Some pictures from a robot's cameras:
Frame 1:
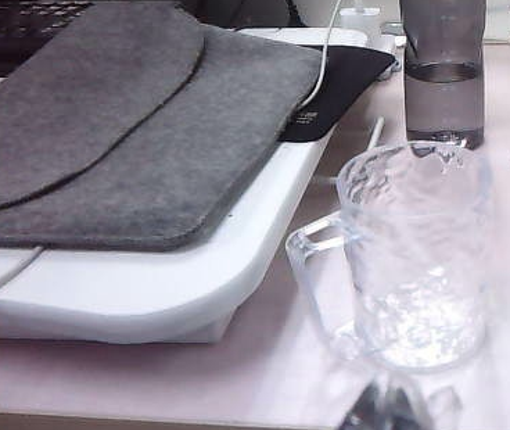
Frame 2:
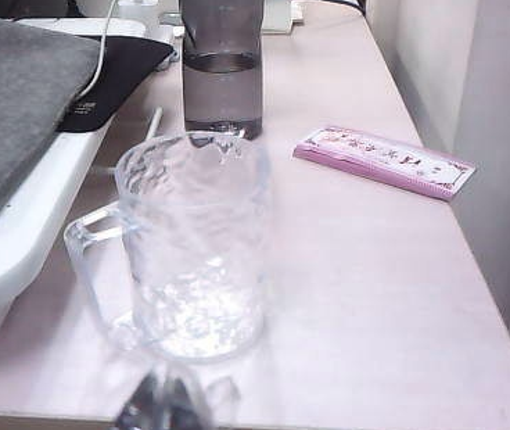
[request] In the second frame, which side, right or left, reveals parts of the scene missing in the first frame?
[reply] right
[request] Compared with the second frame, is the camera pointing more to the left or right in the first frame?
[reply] left
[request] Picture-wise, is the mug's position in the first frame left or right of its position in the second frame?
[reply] right
